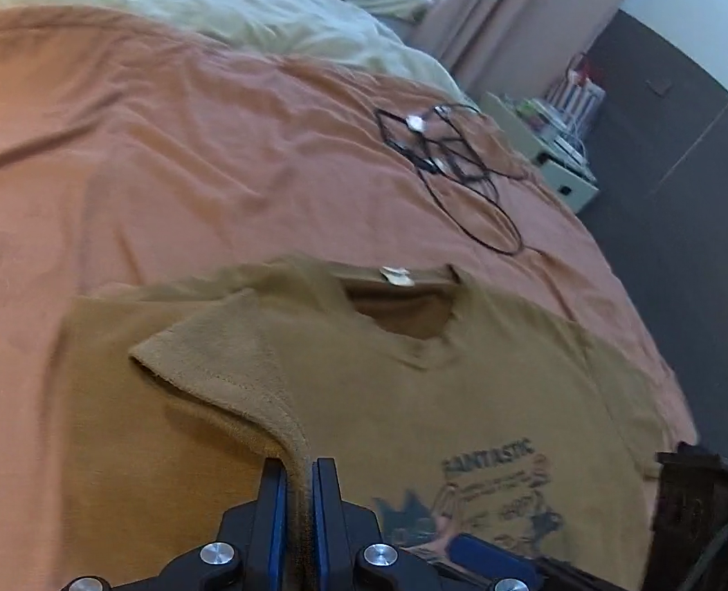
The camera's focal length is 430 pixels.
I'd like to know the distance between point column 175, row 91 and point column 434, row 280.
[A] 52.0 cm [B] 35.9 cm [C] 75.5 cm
[B]
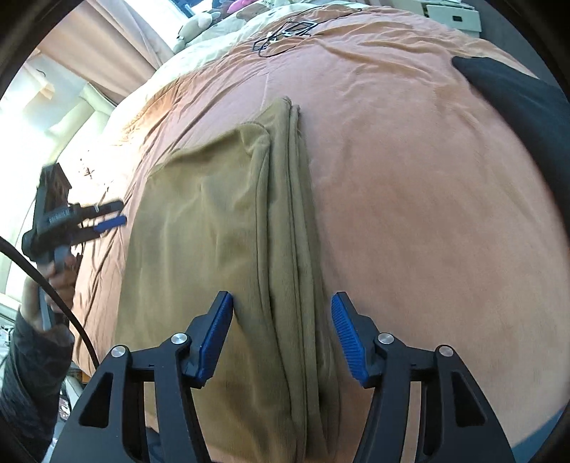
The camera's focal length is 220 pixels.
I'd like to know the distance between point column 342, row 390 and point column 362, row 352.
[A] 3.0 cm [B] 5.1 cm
[B]
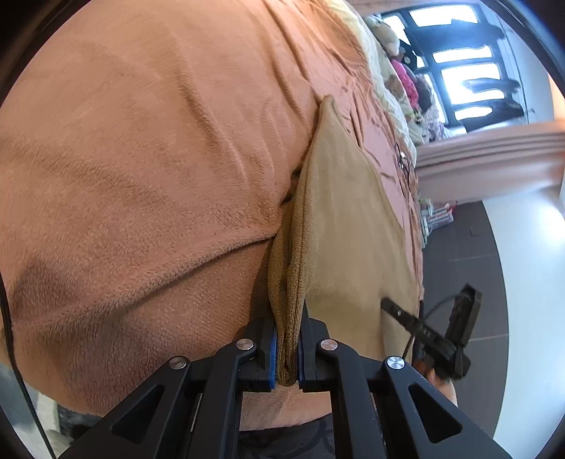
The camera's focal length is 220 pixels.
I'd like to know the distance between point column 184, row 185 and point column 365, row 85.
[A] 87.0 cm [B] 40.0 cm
[A]
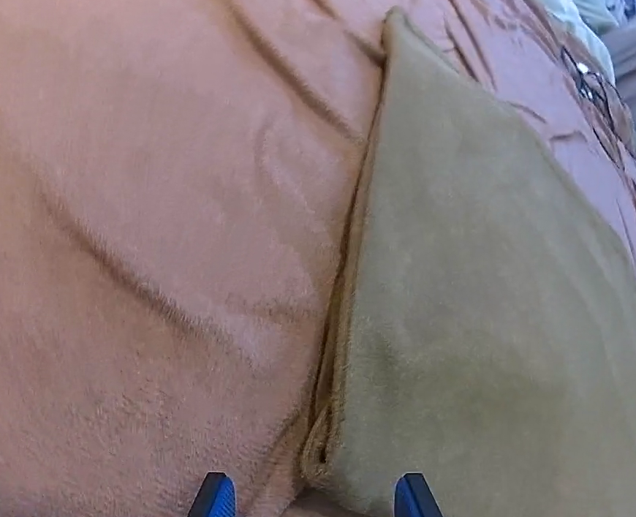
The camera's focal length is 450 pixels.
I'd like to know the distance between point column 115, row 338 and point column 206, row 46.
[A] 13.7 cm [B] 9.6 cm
[A]
